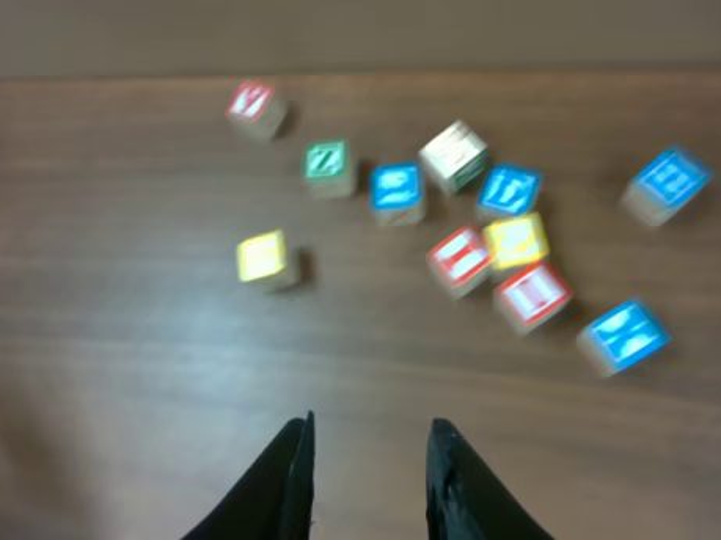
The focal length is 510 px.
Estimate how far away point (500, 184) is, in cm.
33.0
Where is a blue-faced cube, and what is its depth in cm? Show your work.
Position in the image: (624, 336)
Opposite edges: (606, 313), (637, 362)
Size in pixels = √((637 - 606)² + (362 - 313)²) = 58 px
True size ≈ 3.1 cm
Depth = focal length · true size / size in pixels = 510 · 3.1 / 58 = 27.3 cm
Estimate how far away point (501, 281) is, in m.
0.34
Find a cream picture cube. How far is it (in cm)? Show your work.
Position in the image: (266, 259)
Opposite edges: (237, 260), (297, 260)
Size in pixels = 297 - 237 = 60 px
True size ≈ 4.1 cm
Depth = focal length · true size / size in pixels = 510 · 4.1 / 60 = 34.9 cm
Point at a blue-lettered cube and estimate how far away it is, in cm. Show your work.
Position in the image: (398, 184)
Opposite edges: (398, 164), (398, 225)
Size in pixels = 225 - 164 = 61 px
True size ≈ 4.2 cm
Depth = focal length · true size / size in pixels = 510 · 4.2 / 61 = 35.1 cm
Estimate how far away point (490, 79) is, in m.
0.39
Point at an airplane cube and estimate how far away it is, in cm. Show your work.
Position in the image: (454, 154)
Opposite edges: (439, 136), (472, 178)
Size in pixels = √((472 - 439)² + (178 - 136)²) = 53 px
True size ≈ 3.7 cm
Depth = focal length · true size / size in pixels = 510 · 3.7 / 53 = 35.6 cm
